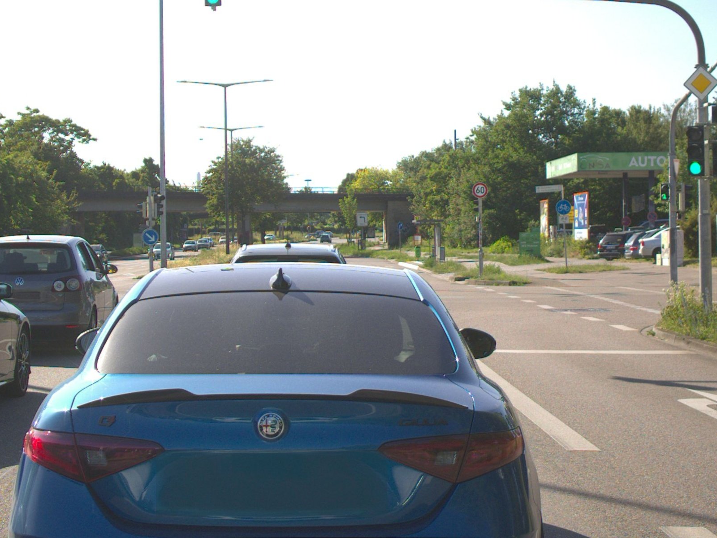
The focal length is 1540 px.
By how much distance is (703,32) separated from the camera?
24568mm

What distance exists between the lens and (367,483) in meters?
4.72

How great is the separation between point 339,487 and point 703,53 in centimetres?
2114

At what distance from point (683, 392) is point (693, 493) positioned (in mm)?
6526

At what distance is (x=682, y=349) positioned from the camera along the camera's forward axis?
21627 millimetres

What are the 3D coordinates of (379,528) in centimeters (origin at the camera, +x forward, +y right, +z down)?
(471, 6, 79)

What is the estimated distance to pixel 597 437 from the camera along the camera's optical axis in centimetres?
1222

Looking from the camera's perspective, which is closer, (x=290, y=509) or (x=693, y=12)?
(x=290, y=509)

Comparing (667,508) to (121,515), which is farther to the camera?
(667,508)

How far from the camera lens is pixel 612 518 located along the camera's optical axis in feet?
27.9

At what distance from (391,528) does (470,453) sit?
335 millimetres

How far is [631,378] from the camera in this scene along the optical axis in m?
17.5

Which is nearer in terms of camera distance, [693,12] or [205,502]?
[205,502]

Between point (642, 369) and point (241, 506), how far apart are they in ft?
47.7

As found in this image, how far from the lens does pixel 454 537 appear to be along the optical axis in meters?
4.64

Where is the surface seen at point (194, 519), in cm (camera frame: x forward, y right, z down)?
(461, -49, 75)

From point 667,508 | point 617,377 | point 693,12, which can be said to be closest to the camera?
point 667,508

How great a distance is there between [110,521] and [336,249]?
11847 mm

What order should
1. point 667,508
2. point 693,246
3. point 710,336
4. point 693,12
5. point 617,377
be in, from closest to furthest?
point 667,508
point 617,377
point 710,336
point 693,12
point 693,246

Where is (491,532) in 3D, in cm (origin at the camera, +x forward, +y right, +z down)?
(473, 41, 81)

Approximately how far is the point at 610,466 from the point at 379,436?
20.1 feet

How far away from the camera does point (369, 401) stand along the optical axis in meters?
4.88

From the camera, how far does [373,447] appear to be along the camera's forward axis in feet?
15.2
